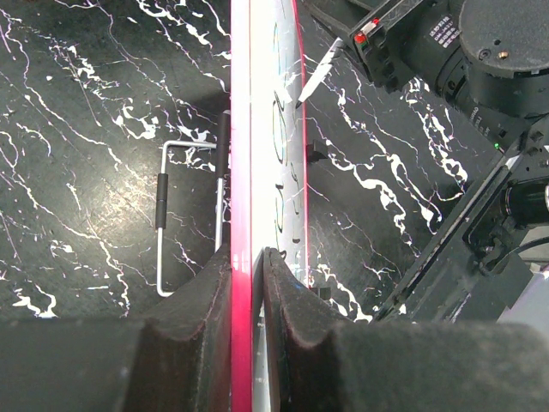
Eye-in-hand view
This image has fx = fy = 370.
The surface at (x=103, y=274) has a depth from the camera of 0.333 m.
Comparing how far the surface at (x=449, y=269) and the surface at (x=118, y=247) are from the camera, the farther is the surface at (x=449, y=269).
Of the two, the surface at (x=15, y=248) and the surface at (x=277, y=255), the one nearest the camera is the surface at (x=277, y=255).
